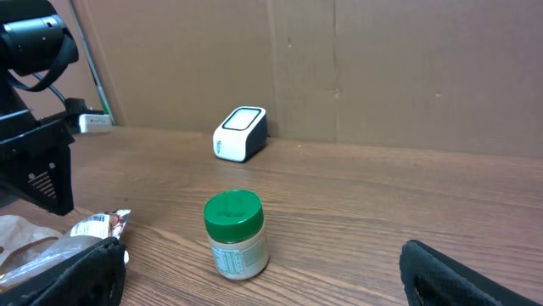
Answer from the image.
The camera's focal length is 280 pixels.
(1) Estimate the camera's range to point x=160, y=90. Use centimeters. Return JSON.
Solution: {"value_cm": 84.3}
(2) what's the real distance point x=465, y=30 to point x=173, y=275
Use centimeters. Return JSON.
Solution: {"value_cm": 59.1}
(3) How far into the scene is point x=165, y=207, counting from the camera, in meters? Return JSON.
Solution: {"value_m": 0.472}
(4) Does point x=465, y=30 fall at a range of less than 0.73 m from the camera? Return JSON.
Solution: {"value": true}
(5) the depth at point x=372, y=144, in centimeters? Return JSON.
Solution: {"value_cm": 61.1}
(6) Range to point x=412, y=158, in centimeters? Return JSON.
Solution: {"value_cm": 53.8}
